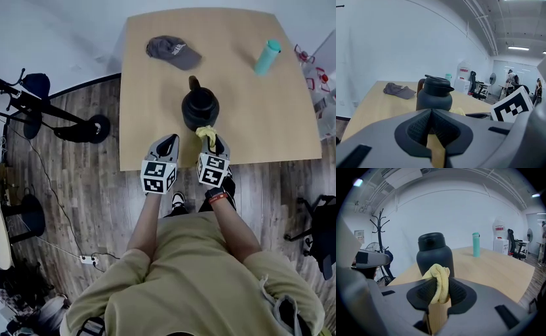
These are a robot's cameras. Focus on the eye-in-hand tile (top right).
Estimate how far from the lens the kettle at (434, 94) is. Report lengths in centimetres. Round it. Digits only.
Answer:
21
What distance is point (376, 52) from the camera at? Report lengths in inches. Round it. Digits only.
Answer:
21
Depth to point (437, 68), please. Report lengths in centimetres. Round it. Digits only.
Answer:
124
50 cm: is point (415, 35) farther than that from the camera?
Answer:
Yes
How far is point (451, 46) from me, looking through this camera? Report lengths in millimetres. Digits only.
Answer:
1319
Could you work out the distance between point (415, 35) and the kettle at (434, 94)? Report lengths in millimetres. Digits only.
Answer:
1071
